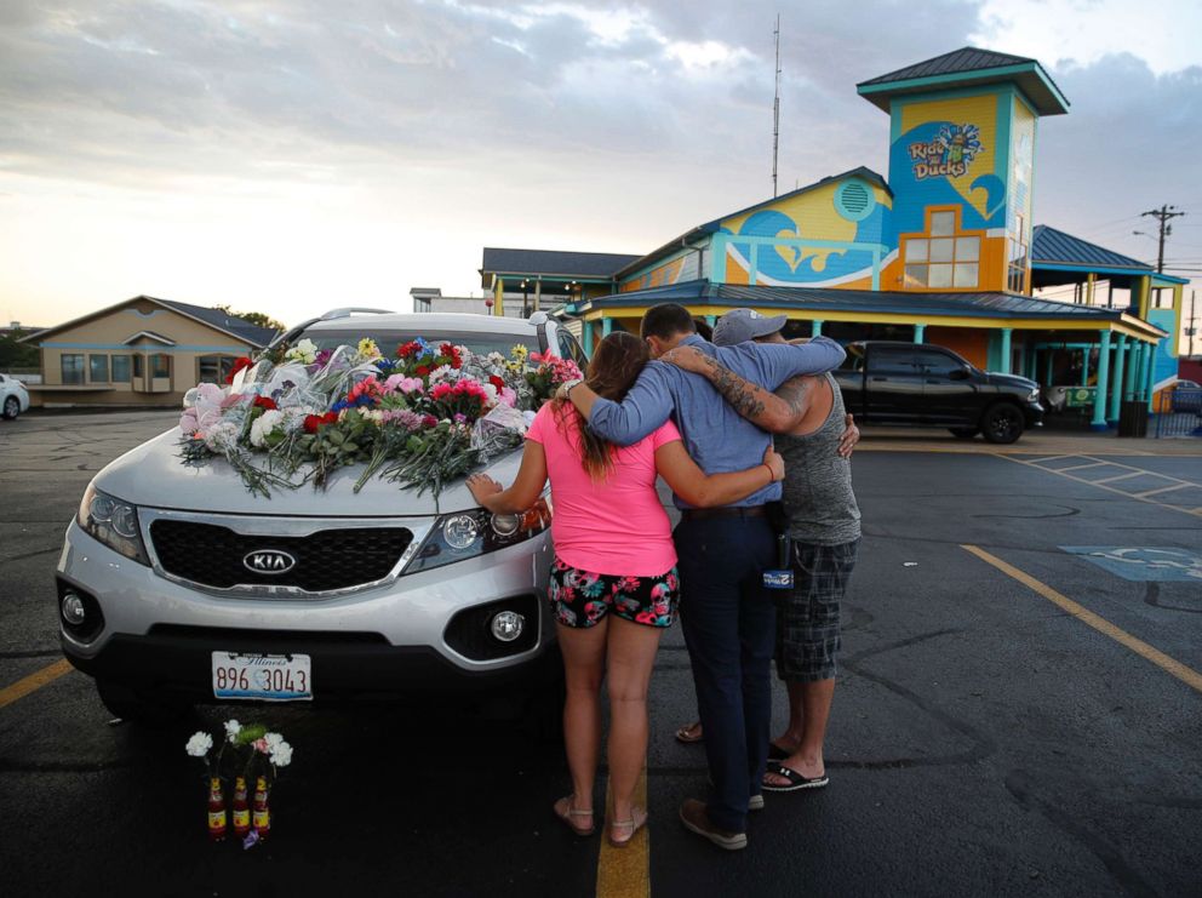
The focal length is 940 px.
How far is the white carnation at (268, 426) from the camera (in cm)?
351.0
